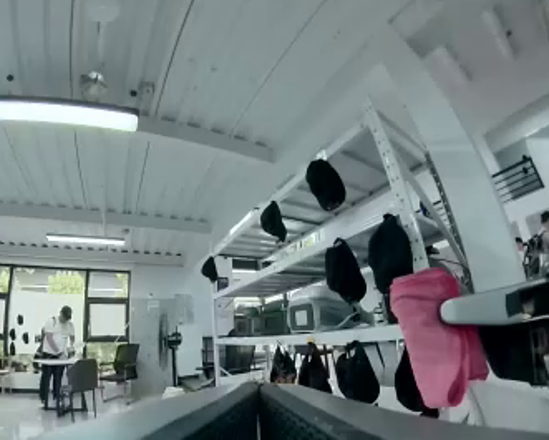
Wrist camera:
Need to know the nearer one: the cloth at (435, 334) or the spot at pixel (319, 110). The cloth at (435, 334).
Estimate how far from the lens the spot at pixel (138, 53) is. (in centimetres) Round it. 153 centimetres.
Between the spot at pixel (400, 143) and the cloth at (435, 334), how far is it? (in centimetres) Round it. 124 centimetres.
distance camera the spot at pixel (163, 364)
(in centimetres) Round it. 243 centimetres.
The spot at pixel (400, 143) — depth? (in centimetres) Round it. 123 centimetres.
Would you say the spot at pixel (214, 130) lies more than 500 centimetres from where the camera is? No.
